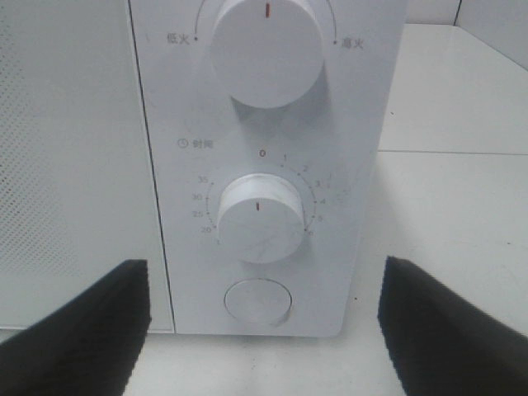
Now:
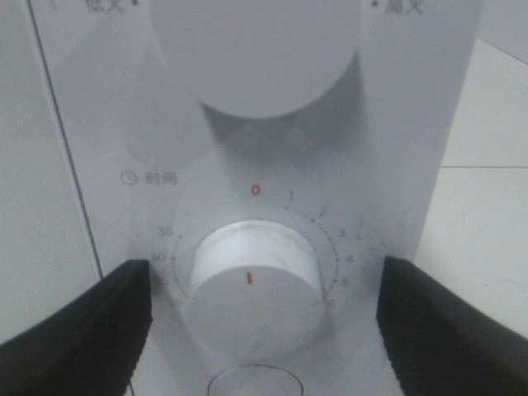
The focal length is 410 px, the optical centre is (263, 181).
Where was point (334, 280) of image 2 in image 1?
[313, 216]
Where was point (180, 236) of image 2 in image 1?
[212, 183]
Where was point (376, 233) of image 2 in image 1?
[340, 184]
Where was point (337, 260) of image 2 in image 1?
[315, 202]
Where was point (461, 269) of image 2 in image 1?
[427, 232]
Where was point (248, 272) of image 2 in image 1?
[257, 202]
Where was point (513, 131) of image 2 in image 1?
[492, 120]
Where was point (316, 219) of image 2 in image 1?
[301, 174]
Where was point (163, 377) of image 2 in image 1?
[195, 285]
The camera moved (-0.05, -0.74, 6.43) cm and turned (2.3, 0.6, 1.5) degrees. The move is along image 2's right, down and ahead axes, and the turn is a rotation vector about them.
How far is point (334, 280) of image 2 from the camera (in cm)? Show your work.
Same point in image 1: (313, 216)
Lens distortion: small
Without the rotation = (313, 216) rotated by (-2.3, -0.6, -1.5) degrees = (310, 231)
Shift in y = 231 - 280 = -49 px
Pixels from centre = 231 - 181 = 50 px
Depth = (focal length * move down - pixels from centre * move ahead) / shift = (410 * (-0.74) - 50 * 6.43) / (-49) = (-303.4 - 321.5) / (-49) = -624.9 / (-49) = 12.8 cm
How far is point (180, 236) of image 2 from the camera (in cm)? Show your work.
Same point in image 1: (212, 183)
Lens distortion: small
Without the rotation = (212, 183) rotated by (-2.3, -0.6, -1.5) degrees = (208, 201)
Shift in y = 201 - 236 = -35 px
Pixels from centre = 201 - 181 = 20 px
Depth = (focal length * move down - pixels from centre * move ahead) / shift = (410 * (-0.74) - 20 * 6.43) / (-35) = (-303.4 - 128.6) / (-35) = -432 / (-35) = 12.3 cm
